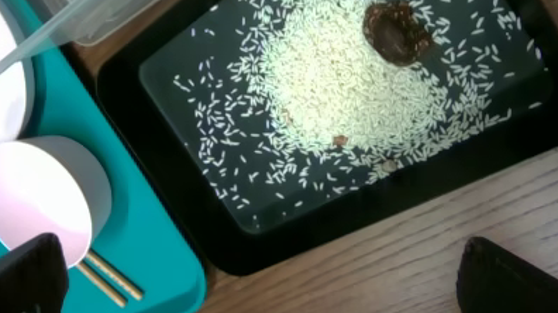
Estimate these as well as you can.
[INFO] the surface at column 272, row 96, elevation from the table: 0 cm
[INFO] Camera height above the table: 30 cm
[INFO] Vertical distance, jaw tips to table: 22 cm
